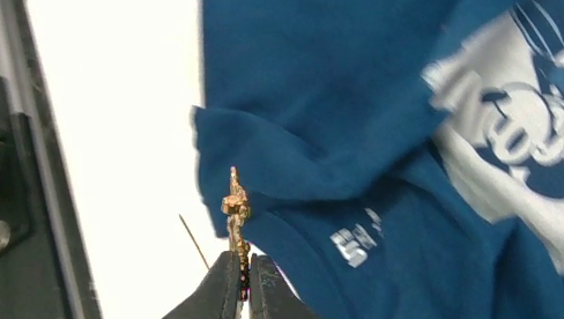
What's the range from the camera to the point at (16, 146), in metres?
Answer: About 0.45 meters
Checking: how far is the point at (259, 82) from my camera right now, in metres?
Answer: About 0.36 meters
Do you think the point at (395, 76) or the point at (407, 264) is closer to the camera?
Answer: The point at (407, 264)
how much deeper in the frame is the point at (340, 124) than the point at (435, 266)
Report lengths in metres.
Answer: About 0.07 meters
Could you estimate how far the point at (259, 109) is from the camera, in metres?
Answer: About 0.35 meters
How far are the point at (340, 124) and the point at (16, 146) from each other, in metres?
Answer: About 0.31 meters
